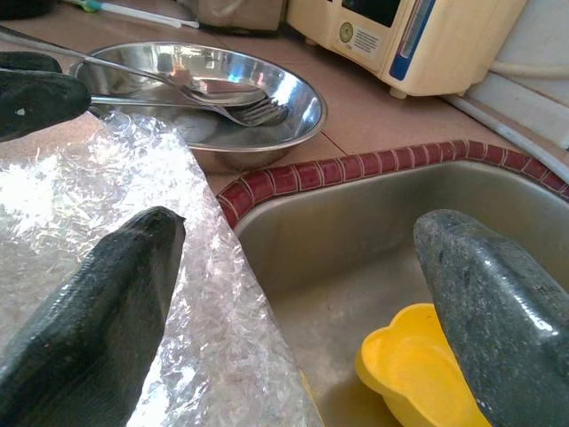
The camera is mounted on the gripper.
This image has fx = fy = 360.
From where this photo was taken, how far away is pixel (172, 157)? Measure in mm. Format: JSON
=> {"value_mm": 152}
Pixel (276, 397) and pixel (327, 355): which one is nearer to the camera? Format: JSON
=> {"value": "pixel (276, 397)"}
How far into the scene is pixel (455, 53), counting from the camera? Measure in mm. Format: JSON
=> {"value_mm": 321}
